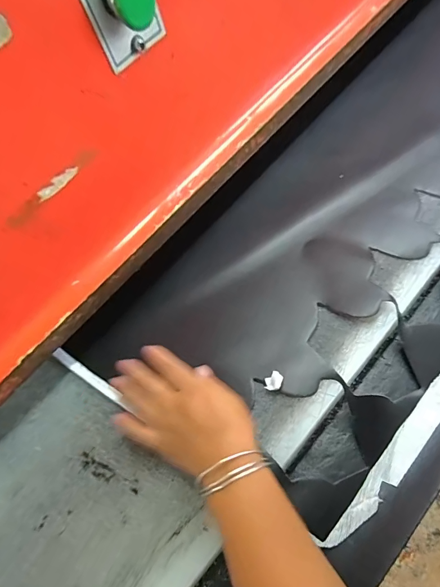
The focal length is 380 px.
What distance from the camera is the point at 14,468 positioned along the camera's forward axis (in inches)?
16.48

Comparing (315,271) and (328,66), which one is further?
(328,66)

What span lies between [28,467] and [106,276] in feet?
0.718

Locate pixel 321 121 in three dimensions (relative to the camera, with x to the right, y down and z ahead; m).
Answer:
(0.152, -0.227, 0.565)

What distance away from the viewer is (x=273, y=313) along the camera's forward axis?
17.52 inches

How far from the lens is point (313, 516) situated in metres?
0.333

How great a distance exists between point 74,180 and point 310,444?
0.342 meters

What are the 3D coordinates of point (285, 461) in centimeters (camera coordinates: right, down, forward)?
(6.9, 17.3, 35.2)

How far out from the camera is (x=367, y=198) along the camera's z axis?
0.488 metres

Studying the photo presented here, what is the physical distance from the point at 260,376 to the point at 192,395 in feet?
0.289

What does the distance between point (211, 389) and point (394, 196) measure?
0.344 meters

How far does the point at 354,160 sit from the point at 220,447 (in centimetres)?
41.5

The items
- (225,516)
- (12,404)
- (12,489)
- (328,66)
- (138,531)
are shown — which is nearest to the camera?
(225,516)

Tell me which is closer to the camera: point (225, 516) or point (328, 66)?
point (225, 516)

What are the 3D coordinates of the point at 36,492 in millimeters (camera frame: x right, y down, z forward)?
(-184, 212, 398)

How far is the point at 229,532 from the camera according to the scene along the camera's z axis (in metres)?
0.279

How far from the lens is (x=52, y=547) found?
1.175ft

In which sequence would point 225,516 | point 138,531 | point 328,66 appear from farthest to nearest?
1. point 328,66
2. point 138,531
3. point 225,516

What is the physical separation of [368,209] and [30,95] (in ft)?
1.162

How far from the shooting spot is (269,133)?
51.3cm

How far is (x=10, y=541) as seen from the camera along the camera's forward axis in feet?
1.226

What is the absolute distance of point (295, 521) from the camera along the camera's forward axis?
0.286 m
